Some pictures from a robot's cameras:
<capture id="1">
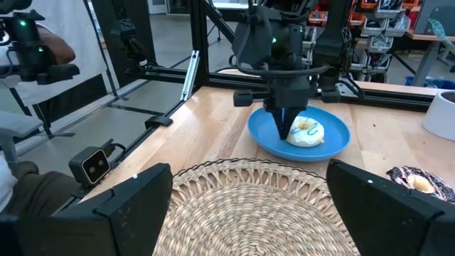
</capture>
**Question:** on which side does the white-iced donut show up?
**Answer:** Right.

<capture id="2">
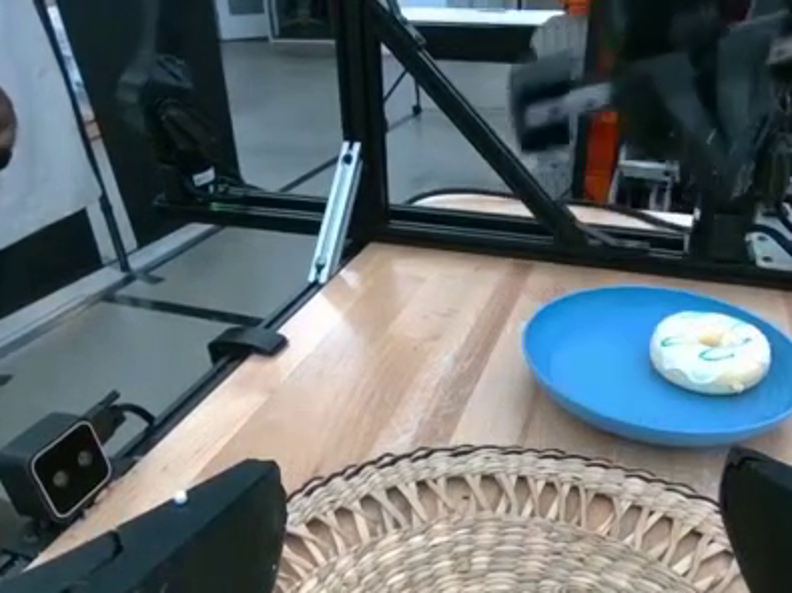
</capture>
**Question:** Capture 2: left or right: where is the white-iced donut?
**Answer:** Right.

